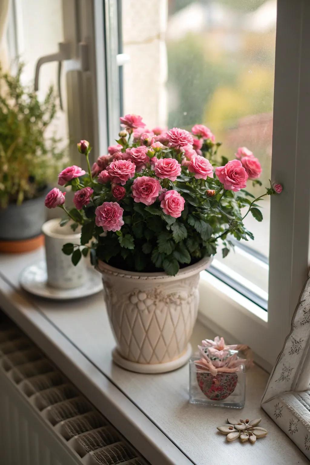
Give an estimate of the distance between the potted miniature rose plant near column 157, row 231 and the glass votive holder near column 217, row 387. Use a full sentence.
The real-world distance between the potted miniature rose plant near column 157, row 231 and the glass votive holder near column 217, row 387 is approximately 212mm.
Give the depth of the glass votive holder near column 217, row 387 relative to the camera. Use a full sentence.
The estimated depth of the glass votive holder near column 217, row 387 from the camera is 1047mm.
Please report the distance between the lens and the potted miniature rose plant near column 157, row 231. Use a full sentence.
Seen from the camera, the potted miniature rose plant near column 157, row 231 lies at a depth of 1025mm.
